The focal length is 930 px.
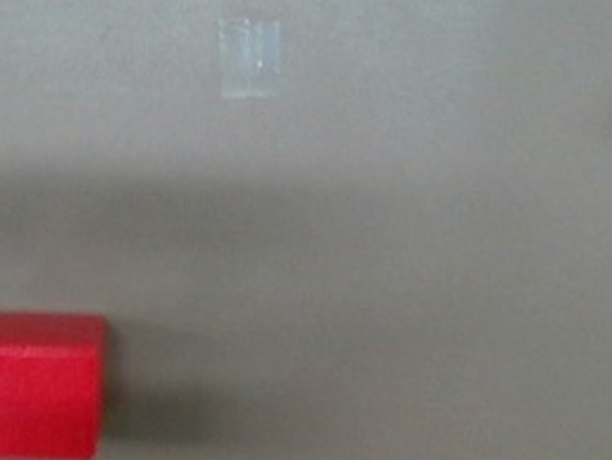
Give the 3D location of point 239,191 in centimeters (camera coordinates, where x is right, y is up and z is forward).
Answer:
(-2.9, 1.6, 39.3)

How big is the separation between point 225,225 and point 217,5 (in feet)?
0.29

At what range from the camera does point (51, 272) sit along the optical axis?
38.7 centimetres

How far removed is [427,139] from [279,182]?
0.06 metres

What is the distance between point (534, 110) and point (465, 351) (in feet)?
0.35

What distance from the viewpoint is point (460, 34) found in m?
0.40

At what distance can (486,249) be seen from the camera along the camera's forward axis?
415 mm

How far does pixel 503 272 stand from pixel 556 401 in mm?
67

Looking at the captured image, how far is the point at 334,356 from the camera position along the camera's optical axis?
0.41 meters

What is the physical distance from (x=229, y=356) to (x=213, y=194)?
0.07m

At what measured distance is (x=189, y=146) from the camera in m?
0.39

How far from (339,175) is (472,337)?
0.310 feet

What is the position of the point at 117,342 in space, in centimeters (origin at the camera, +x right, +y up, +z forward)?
(-8.3, -4.9, 39.7)

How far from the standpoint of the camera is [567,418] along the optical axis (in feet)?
1.43

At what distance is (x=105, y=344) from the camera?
397 mm

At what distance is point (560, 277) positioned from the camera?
42.2 centimetres

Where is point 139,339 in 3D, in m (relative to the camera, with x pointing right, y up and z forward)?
(-0.073, -0.048, 0.399)

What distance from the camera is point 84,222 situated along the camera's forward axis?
386 millimetres
